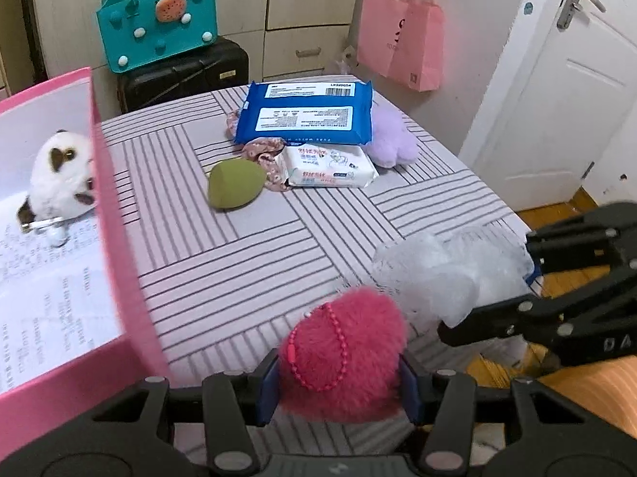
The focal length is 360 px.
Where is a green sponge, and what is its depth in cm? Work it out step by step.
Pixel: (237, 181)
Edge pixels: (237, 157), (237, 207)
Span in the image = 207 - 157 = 50 px
Real span ≈ 4.1 cm
Depth = focal length * real span / span in the image = 360 * 4.1 / 50 = 29.5 cm
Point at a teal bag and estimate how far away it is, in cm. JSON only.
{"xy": [157, 20], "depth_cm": 61.8}
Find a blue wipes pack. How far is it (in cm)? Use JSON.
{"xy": [293, 111], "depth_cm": 32.1}
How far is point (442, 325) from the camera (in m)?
0.176
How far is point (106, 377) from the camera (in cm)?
11.3
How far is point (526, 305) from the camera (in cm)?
14.8
